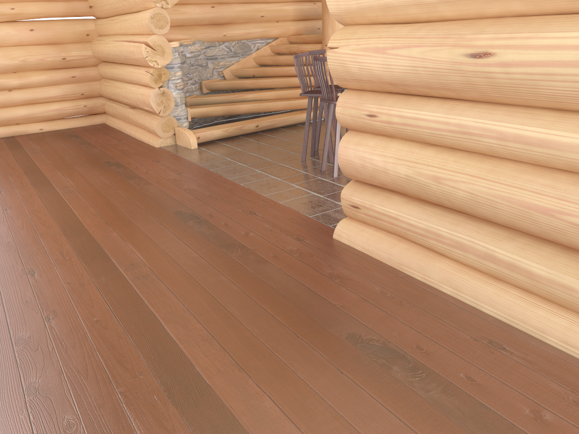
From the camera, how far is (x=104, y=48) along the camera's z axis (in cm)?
862

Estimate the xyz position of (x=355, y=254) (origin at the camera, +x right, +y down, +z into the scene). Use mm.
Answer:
(502, 282, 3820)

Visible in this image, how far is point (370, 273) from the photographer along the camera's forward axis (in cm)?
351

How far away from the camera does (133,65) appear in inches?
326

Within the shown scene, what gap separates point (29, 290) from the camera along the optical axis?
11.6 ft

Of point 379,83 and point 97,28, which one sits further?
point 97,28

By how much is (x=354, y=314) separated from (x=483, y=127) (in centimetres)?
131

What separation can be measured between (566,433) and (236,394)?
145 cm

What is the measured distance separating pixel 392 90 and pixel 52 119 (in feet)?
27.0

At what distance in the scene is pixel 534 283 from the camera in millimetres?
2746

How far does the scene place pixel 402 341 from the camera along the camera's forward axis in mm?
2755

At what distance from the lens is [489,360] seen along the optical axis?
256 centimetres

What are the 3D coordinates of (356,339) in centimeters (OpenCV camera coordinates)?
(37, 68, 280)

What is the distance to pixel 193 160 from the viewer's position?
682 centimetres

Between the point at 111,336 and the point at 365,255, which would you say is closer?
the point at 111,336

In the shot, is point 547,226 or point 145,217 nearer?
point 547,226

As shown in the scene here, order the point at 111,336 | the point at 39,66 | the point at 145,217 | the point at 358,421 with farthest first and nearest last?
the point at 39,66
the point at 145,217
the point at 111,336
the point at 358,421

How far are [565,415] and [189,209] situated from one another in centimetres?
367

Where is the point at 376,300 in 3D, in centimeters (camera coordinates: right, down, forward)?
(55, 53, 317)

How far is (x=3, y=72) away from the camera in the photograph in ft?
29.4

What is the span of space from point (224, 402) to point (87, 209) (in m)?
3.39

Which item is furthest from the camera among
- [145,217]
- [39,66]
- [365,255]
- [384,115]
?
[39,66]

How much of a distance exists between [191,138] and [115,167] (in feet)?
4.13
